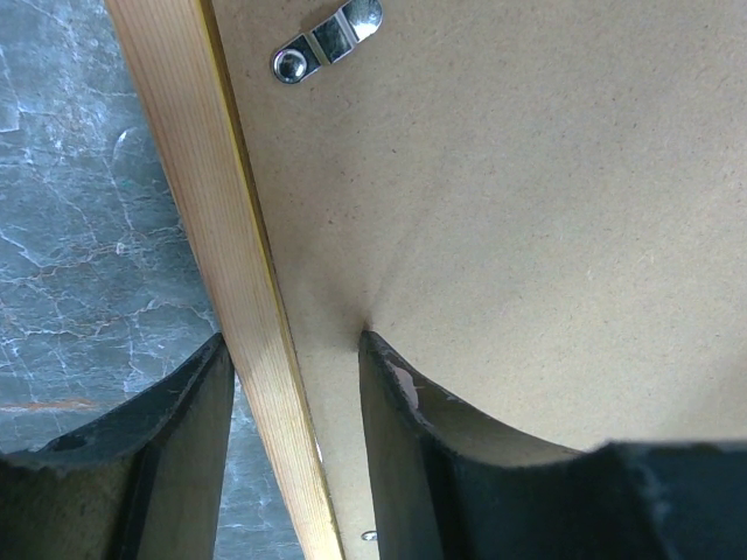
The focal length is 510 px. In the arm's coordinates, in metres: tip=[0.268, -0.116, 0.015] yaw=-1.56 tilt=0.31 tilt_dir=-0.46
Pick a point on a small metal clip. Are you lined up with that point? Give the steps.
Small metal clip: at (320, 47)
Where the gripper would land: (292, 329)
Gap right in the image ≈ 0.007 m
Gap up in the image ≈ 0.081 m
Image right, in the arm's axes = (cos(yaw), sin(yaw)) = (cos(-1.56), sin(-1.56)) = (0.011, -1.000)
Image up, in the arm's axes = (-sin(yaw), cos(yaw)) = (1.000, 0.011)
Move = gap right × image right + gap up × image up = 0.007 × (0.011, -1.000) + 0.081 × (1.000, 0.011) = (0.081, -0.006) m
Target = tip + move = (0.268, -0.116) + (0.081, -0.006) = (0.349, -0.122) m
Distance to move = √(0.081² + (-0.006)²) = 0.081 m
Lined up (within 0.02 m)? 0.081 ≥ 0.02, so no
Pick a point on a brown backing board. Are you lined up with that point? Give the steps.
Brown backing board: at (522, 169)
Where the gripper would land: (292, 329)
Gap right in the image ≈ 0.061 m
Gap up in the image ≈ 0.049 m
Image right, in the arm's axes = (cos(yaw), sin(yaw)) = (cos(-1.56), sin(-1.56)) = (0.011, -1.000)
Image up, in the arm's axes = (-sin(yaw), cos(yaw)) = (1.000, 0.011)
Move = gap right × image right + gap up × image up = 0.061 × (0.011, -1.000) + 0.049 × (1.000, 0.011) = (0.050, -0.060) m
Target = tip + move = (0.268, -0.116) + (0.050, -0.060) = (0.318, -0.176) m
Distance to move = √(0.050² + (-0.060)²) = 0.078 m
Lined up (within 0.02 m)? 0.078 ≥ 0.02, so no
